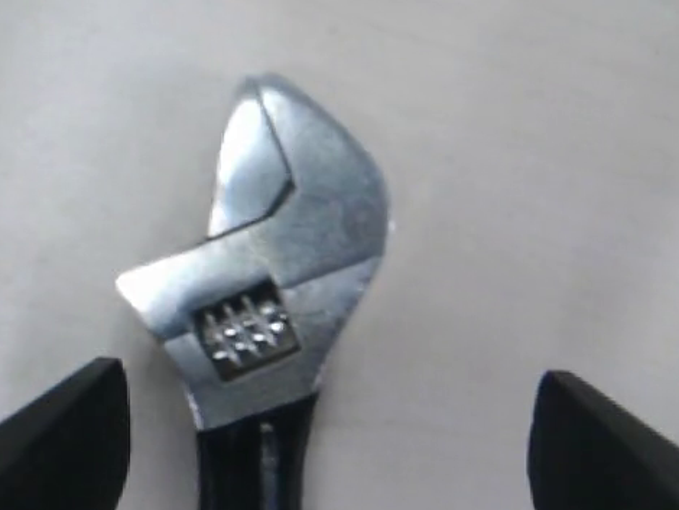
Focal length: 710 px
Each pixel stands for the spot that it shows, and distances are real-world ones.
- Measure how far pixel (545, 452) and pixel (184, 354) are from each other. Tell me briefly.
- That's roughly 63 mm.
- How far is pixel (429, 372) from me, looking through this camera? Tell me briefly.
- Pixel (429, 372) sits about 141 mm away.
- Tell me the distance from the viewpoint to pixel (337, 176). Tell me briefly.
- Around 129 mm.
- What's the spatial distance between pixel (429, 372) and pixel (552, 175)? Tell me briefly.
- Around 45 mm.
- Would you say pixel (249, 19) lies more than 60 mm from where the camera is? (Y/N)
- Y
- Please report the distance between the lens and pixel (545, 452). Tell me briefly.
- 115 mm.
